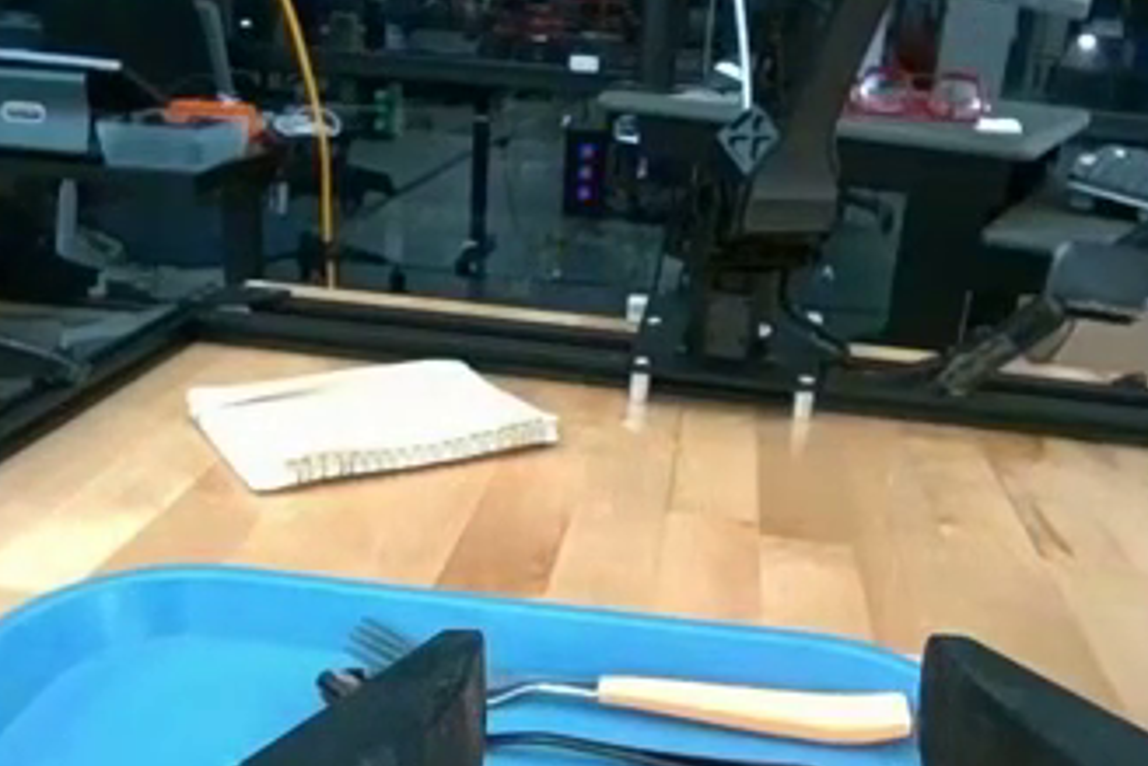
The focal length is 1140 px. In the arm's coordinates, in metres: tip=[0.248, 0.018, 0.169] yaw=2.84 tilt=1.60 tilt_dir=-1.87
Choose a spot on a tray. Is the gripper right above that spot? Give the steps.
Tray: pixel (68, 729)
Where the gripper would land: below the image
Error right in the image ≈ -0.172 m
Error up in the image ≈ 0.234 m
Image right, in the arm's axes = (cos(yaw), sin(yaw)) = (cos(2.84), sin(2.84)) = (-0.955, 0.297)
Image up, in the arm's axes = (-sin(yaw), cos(yaw)) = (-0.297, -0.955)
Move = error right × image right + error up × image up = -0.172 × (-0.955, 0.297) + 0.234 × (-0.297, -0.955) = (0.095, -0.275) m
Target = tip + move = (0.248, 0.018) + (0.095, -0.275) = (0.343, -0.257) m
Length of the move = √(0.095² + (-0.275)²) = 0.291 m
Lined up (within 0.02 m)? 0.291 ≥ 0.02, so no
